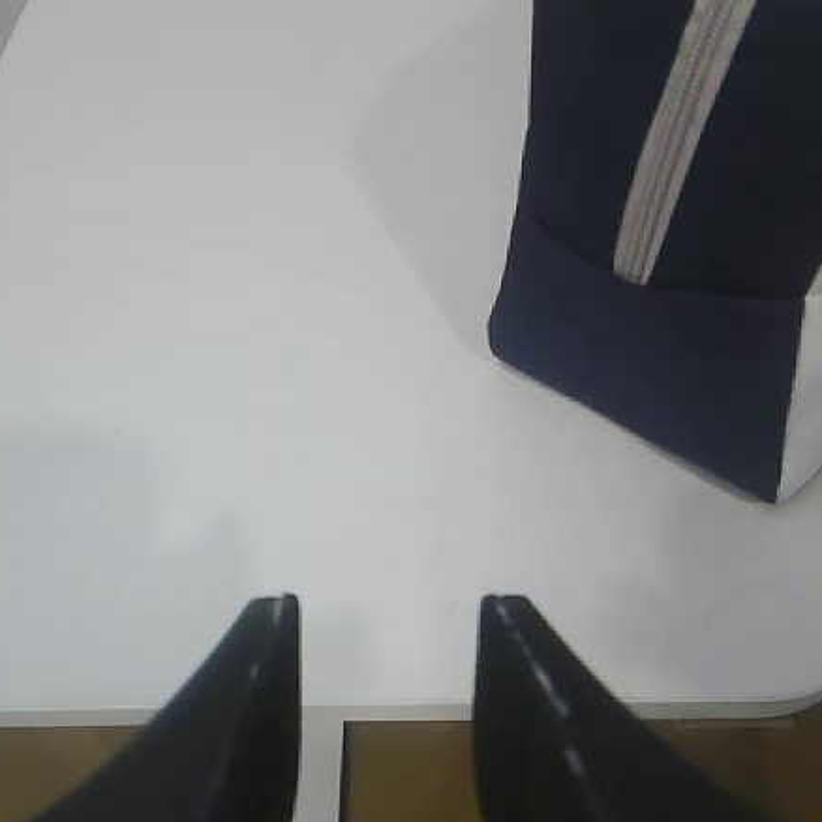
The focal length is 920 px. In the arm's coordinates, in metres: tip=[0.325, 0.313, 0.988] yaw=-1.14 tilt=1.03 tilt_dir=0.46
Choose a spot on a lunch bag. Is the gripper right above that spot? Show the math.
Lunch bag: pixel (708, 226)
Going straight down, the gripper lands: below the image
Offset right in the image ≈ 0.085 m
Offset up in the image ≈ 0.150 m
Image right, in the arm's axes = (cos(yaw), sin(yaw)) = (cos(-1.14), sin(-1.14)) = (0.418, -0.909)
Image up, in the arm's axes = (-sin(yaw), cos(yaw)) = (0.909, 0.418)
Move = offset right × image right + offset up × image up = 0.085 × (0.418, -0.909) + 0.150 × (0.909, 0.418) = (0.172, -0.015) m
Goal = tip + move = (0.325, 0.313) + (0.172, -0.015) = (0.497, 0.298) m
Distance to move = √(0.172² + (-0.015)²) = 0.173 m
Lined up (within 0.02 m)? 0.173 ≥ 0.02, so no
